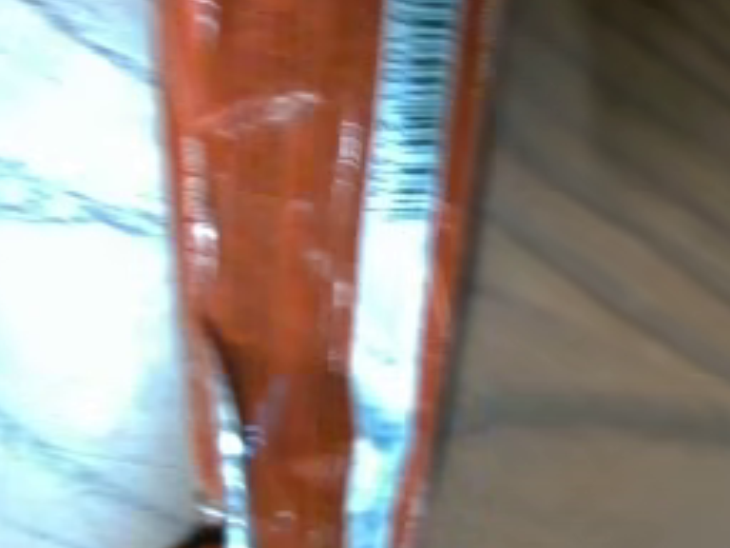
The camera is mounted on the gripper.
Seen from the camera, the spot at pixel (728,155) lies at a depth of 141 mm.
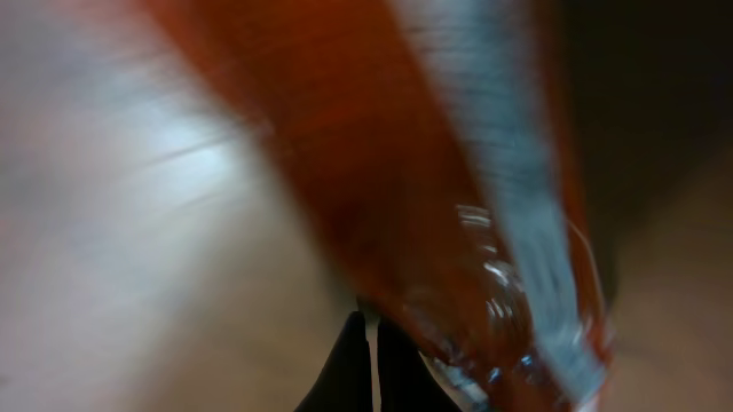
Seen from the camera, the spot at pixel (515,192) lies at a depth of 81 mm.
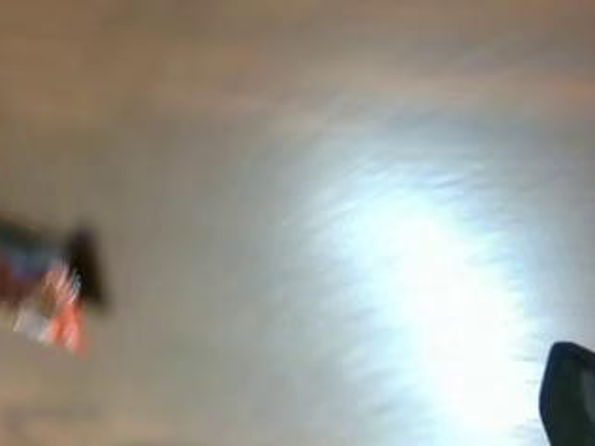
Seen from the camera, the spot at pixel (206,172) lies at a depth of 255 mm.
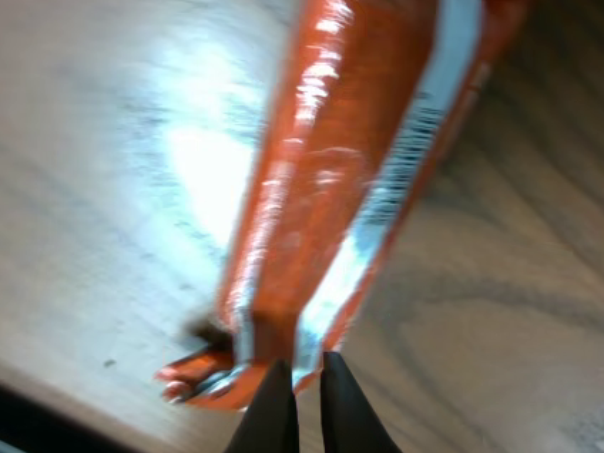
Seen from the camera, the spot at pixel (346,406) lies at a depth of 69 mm.
